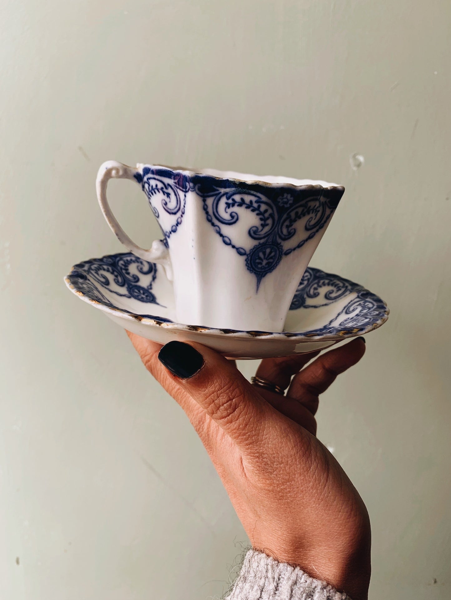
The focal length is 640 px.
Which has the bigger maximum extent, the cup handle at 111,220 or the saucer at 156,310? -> saucer
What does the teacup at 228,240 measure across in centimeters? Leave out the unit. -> 9.0
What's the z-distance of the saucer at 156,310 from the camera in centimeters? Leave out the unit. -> 29.9
